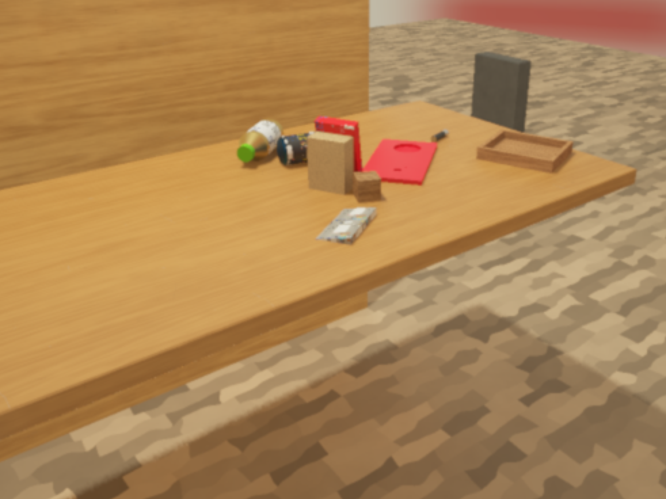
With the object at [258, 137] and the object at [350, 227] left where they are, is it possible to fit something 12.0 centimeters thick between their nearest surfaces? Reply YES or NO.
YES
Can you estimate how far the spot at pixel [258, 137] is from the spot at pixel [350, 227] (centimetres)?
33.2
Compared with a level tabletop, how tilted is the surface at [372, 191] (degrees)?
90
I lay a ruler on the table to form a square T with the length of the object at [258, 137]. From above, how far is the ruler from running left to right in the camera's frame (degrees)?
17
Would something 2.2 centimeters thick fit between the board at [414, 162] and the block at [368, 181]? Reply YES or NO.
YES
